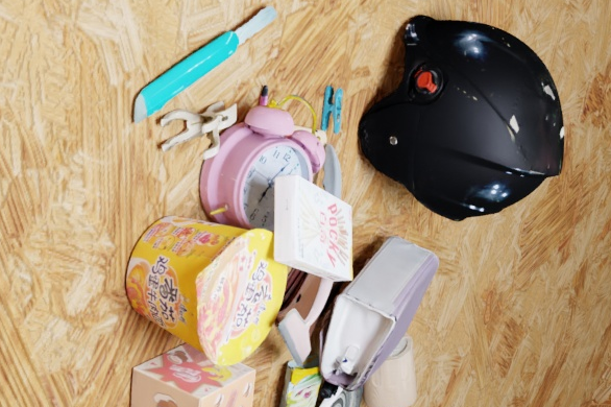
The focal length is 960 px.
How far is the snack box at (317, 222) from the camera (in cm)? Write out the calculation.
Endpoints: (309, 181), (309, 274)
True size ≈ 9.6 cm
Size in pixels = 274 - 181 = 93 px
Distance from the camera = focal length × true size / size in pixels = 960 × 9.6 / 93 = 99.1 cm
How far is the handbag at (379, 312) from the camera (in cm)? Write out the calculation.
Endpoints: (407, 240), (334, 385)
True size ≈ 21.7 cm
Size in pixels = √((407 - 334)² + (385 - 240)²) = 162 px
Distance from the camera = focal length × true size / size in pixels = 960 × 21.7 / 162 = 128.6 cm
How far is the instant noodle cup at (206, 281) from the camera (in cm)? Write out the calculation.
Endpoints: (124, 290), (285, 290)
True size ≈ 15.8 cm
Size in pixels = 285 - 124 = 161 px
Distance from the camera = focal length × true size / size in pixels = 960 × 15.8 / 161 = 94.2 cm
